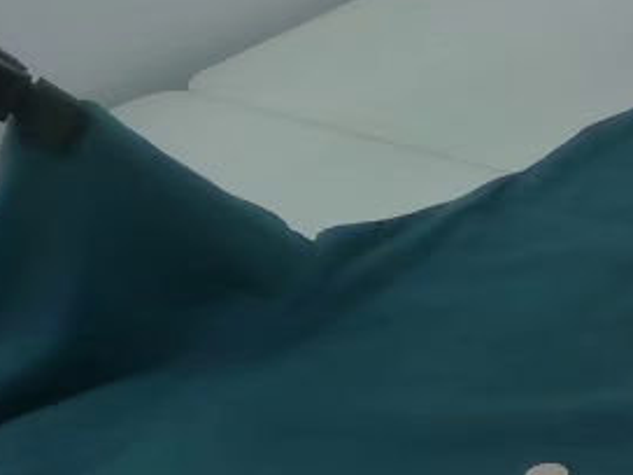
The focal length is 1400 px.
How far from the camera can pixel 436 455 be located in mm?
464

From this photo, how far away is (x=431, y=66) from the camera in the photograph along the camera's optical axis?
827 millimetres

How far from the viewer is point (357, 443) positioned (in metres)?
0.482

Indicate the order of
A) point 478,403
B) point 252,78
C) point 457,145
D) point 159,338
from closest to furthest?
point 478,403, point 159,338, point 457,145, point 252,78

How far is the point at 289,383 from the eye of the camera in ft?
1.734

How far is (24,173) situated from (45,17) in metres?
0.392

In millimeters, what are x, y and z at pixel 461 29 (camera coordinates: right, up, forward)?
(90, 130, 876)

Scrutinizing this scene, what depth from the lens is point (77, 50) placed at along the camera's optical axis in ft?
2.999

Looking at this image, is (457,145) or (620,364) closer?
(620,364)

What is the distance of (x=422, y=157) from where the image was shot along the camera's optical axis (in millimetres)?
708

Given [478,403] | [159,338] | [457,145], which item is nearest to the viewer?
[478,403]

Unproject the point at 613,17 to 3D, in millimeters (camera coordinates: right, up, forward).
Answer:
(172, 128, 823)

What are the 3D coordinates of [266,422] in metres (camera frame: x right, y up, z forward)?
(-0.018, -0.067, 0.507)

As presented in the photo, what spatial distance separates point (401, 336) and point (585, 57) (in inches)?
11.71

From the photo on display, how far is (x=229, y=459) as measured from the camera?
49.1 cm

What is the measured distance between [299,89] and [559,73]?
0.167 metres

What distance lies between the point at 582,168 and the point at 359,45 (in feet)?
0.956

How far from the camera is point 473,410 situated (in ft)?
1.588

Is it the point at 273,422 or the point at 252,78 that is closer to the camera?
the point at 273,422

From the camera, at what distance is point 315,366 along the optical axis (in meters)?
0.535

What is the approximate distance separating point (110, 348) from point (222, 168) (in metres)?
0.221
